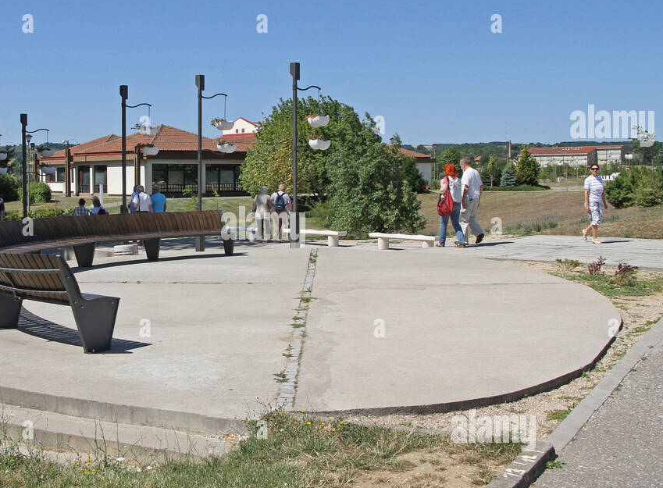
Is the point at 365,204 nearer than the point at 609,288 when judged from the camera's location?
No

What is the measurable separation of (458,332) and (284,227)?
44.4 ft

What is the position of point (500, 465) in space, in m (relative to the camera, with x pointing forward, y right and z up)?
(4.40, 0.88, -1.16)

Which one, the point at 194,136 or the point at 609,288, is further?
the point at 194,136

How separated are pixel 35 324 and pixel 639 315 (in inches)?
254

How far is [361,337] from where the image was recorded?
7643 millimetres

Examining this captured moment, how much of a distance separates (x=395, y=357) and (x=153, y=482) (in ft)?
9.86

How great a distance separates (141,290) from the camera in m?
11.0

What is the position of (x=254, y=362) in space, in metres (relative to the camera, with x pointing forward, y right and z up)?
(6.56, -0.61, -0.94)

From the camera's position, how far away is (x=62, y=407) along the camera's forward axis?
17.6 feet

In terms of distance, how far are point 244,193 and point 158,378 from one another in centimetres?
5905

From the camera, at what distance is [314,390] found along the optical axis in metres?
5.70

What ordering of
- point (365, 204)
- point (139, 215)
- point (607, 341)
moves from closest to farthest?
1. point (607, 341)
2. point (139, 215)
3. point (365, 204)

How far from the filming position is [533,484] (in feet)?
14.0

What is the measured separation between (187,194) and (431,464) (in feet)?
185

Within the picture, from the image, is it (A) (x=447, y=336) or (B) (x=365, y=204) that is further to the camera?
(B) (x=365, y=204)

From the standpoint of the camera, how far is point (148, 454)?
472cm

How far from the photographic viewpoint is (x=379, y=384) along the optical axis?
588cm

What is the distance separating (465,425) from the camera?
5189mm

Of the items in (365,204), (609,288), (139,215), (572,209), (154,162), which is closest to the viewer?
(609,288)

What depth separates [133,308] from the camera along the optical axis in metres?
9.38

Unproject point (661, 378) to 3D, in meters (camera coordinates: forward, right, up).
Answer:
(6.51, 2.49, -1.02)

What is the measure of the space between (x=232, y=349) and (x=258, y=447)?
2551mm
